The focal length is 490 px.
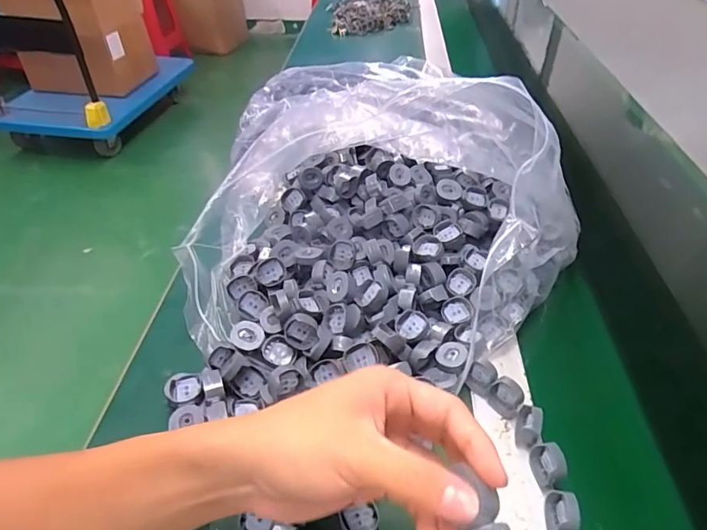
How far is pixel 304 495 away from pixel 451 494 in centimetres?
7.0

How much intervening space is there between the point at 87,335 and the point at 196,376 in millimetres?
1270

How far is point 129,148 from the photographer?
2.164 meters

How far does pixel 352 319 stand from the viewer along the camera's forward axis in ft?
1.421

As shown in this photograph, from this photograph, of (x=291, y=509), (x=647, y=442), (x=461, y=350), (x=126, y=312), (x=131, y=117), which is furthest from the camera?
(x=131, y=117)

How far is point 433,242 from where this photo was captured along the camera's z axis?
482 millimetres

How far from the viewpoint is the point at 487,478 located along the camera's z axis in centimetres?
23.5

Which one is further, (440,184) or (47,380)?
(47,380)

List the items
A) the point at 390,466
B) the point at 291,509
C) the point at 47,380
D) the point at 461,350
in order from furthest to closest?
the point at 47,380, the point at 461,350, the point at 291,509, the point at 390,466

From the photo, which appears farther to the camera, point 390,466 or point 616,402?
point 616,402

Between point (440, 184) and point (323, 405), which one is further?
point (440, 184)

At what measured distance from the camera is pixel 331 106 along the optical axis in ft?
1.354

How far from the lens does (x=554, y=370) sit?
0.521m

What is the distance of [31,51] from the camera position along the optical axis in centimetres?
183.0

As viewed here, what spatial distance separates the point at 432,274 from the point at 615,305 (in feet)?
1.631

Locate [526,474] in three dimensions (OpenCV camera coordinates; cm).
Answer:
(12.6, 15.2, 35.8)

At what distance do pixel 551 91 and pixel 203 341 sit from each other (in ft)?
5.736

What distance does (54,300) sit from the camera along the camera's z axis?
1526mm

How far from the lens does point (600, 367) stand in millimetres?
500

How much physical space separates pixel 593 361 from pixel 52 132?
6.890ft

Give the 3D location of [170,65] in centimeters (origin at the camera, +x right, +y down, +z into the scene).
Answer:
(-91.8, -99.9, 243.1)

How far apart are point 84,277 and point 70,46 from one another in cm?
85.5

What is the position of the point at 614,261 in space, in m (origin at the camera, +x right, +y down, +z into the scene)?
(0.439, -0.006, 0.814)
